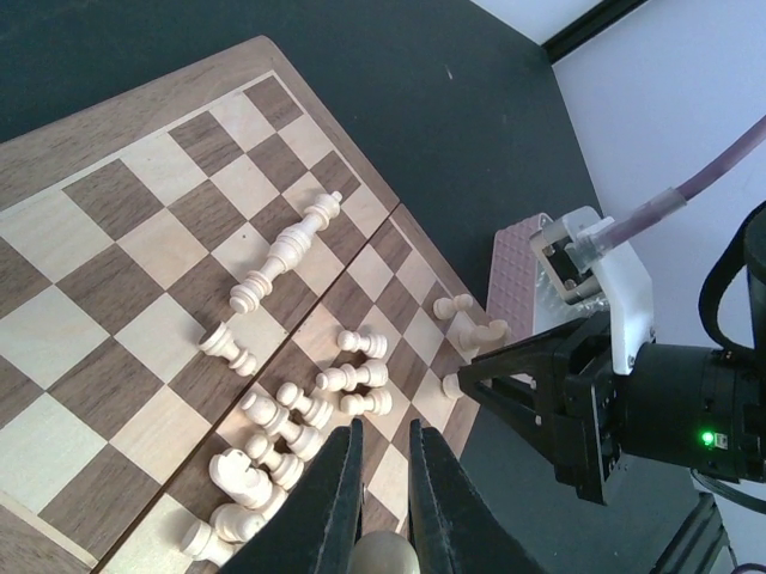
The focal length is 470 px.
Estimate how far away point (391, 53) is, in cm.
44.3
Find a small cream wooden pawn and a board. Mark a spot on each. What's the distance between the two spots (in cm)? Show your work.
Small cream wooden pawn: at (217, 343), depth ~ 21.0 cm
Board: at (126, 254), depth ~ 20.8 cm
Difference in the image plane ~ 5.7 cm
Depth difference = 21.0 - 20.8 = 0.2 cm
Total distance = sqrt(difference in the image plane**2 + depth difference**2) = sqrt(5.7**2 + 0.2**2) = 5.7 cm
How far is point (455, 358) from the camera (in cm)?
33.6
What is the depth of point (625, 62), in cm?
71.6
